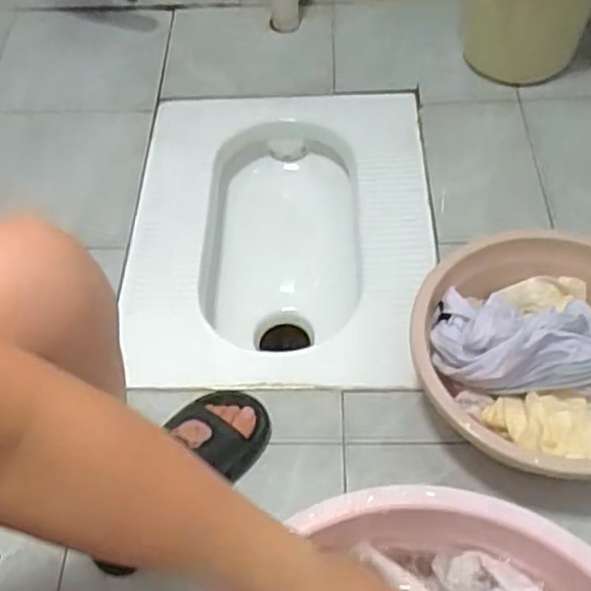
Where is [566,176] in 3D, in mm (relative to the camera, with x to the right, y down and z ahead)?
(429, -189, 1111)

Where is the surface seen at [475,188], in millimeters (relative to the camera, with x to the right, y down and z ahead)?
(292, -174, 1138)

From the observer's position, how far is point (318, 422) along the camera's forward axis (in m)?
0.824

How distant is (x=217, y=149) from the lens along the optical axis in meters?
1.247

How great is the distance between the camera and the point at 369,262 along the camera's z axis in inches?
50.17

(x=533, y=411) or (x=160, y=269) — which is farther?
(x=160, y=269)

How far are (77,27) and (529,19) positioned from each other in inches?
32.81

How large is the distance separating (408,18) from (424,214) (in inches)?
15.47

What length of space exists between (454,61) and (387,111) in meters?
0.204

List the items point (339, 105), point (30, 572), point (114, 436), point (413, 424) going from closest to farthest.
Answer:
point (114, 436), point (30, 572), point (413, 424), point (339, 105)

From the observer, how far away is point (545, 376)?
74.5 centimetres

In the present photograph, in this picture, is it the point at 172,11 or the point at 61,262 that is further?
the point at 172,11

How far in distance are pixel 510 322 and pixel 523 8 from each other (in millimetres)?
606

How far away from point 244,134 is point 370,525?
871mm

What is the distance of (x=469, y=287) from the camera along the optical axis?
907mm

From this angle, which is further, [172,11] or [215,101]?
[172,11]

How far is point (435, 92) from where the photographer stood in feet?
4.369

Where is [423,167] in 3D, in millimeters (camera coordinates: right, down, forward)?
(209, -210, 1145)

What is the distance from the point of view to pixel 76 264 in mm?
384

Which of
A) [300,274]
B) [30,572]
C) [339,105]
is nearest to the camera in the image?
[30,572]

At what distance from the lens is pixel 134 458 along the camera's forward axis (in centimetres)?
32.8

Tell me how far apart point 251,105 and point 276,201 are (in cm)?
17.4

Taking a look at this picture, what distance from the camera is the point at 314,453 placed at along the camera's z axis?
0.818 metres
